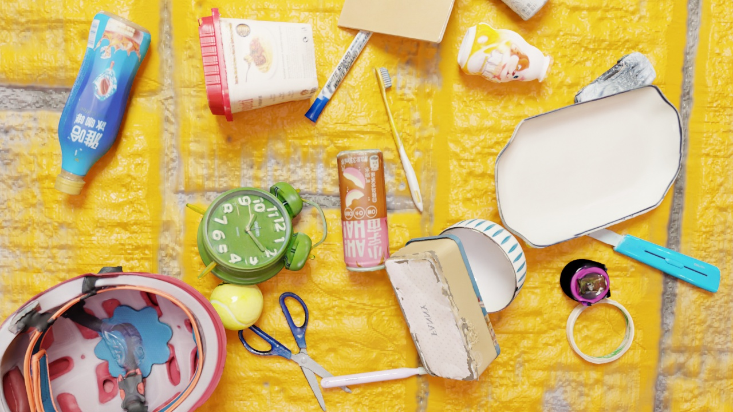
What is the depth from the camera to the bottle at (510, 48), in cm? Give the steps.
Edges: (461, 44), (547, 70)
Actual size across the view ~ 11.0 cm
Size in pixels = sqrt((547 - 461)**2 + (70 - 44)**2) = 90 px
Focal length ~ 530 px
Distance = focal length * actual size / size in pixels = 530 * 11.0 / 90 = 64.8 cm
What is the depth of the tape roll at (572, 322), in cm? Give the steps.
Edges: (565, 329), (634, 329)
Actual size across the view ~ 9.1 cm
Size in pixels = 634 - 565 = 69 px
Distance = focal length * actual size / size in pixels = 530 * 9.1 / 69 = 69.9 cm
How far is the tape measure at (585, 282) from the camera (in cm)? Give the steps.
Edges: (560, 282), (610, 282)
Actual size across the view ~ 6.4 cm
Size in pixels = 610 - 560 = 50 px
Distance = focal length * actual size / size in pixels = 530 * 6.4 / 50 = 67.8 cm
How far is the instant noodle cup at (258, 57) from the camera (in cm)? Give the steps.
Edges: (202, 63), (315, 63)
Actual size across the view ~ 13.2 cm
Size in pixels = 315 - 202 = 113 px
Distance = focal length * actual size / size in pixels = 530 * 13.2 / 113 = 61.9 cm
